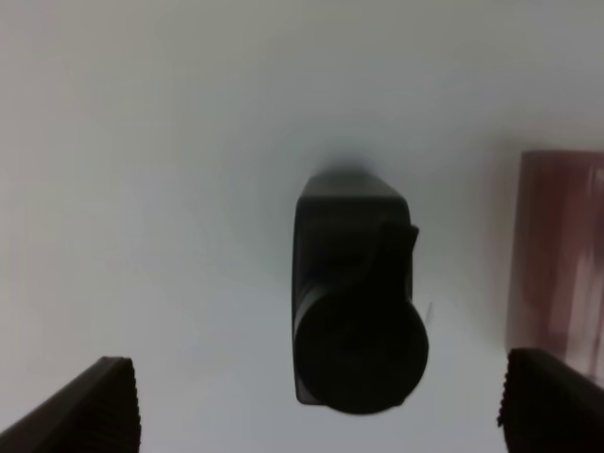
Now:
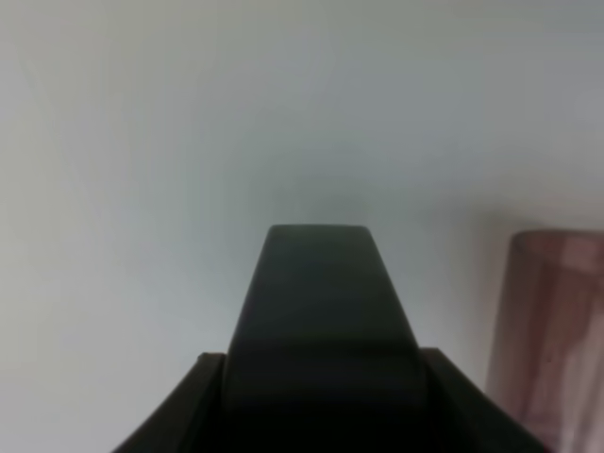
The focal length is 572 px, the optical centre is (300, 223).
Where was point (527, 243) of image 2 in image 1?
[531, 163]
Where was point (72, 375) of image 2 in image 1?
[149, 289]
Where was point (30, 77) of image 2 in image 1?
[115, 37]
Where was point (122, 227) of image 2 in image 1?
[190, 162]
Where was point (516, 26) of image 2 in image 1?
out of view
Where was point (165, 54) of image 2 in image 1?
[224, 13]
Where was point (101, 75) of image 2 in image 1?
[172, 33]
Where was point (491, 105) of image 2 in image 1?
[496, 45]
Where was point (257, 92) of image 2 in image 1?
[299, 42]
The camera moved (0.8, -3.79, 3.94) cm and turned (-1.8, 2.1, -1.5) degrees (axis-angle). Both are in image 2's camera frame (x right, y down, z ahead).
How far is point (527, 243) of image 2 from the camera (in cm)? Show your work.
Match in image 1: (531, 163)
Lens distortion: small
With the camera's turn undone = (531, 163) rotated by (1.8, -2.1, 1.5) degrees = (509, 151)
Disparity in y = 151 - 243 = -92 px
Pixels from centre = 151 - 223 = -72 px
Depth = (focal length · move down - pixels from centre · move ahead) / disparity = (572 · (-3.79) - (-72) · 3.94) / (-92) = (-2167.88 - (-283.68)) / (-92) = -1884.2 / (-92) = 20.5 cm
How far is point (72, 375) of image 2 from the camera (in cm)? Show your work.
Match in image 1: (149, 289)
Lens distortion: small
With the camera's turn undone = (149, 289) rotated by (1.8, -2.1, 1.5) degrees = (125, 267)
Disparity in y = 267 - 375 = -108 px
Pixels from centre = 267 - 223 = 44 px
Depth = (focal length · move down - pixels from centre · move ahead) / disparity = (572 · (-3.79) - 44 · 3.94) / (-108) = (-2167.88 - 173.36) / (-108) = -2341.24 / (-108) = 21.7 cm
